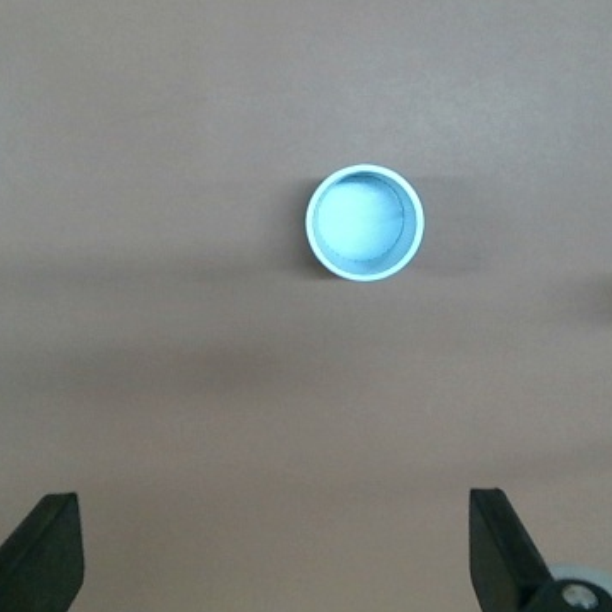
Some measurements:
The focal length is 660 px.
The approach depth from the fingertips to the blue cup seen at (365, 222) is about 43.4 cm.
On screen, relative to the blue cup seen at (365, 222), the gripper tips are lower.
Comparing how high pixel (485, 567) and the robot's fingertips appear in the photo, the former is lower.
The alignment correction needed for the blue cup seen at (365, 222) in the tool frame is 5.6 cm right and 4.5 cm up.
